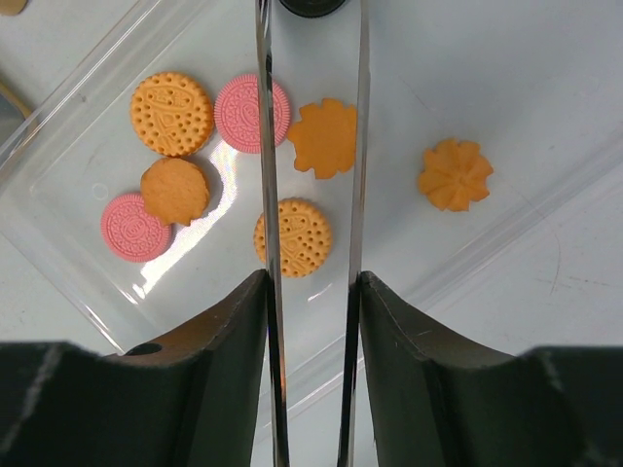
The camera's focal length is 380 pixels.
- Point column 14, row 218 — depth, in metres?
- Approximately 0.252 m.
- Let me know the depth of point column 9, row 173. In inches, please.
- Looks like 9.6 in.
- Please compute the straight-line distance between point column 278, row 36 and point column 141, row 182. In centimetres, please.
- Approximately 11.7 cm.
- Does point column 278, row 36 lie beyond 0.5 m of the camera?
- nope
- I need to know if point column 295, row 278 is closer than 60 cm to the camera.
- yep
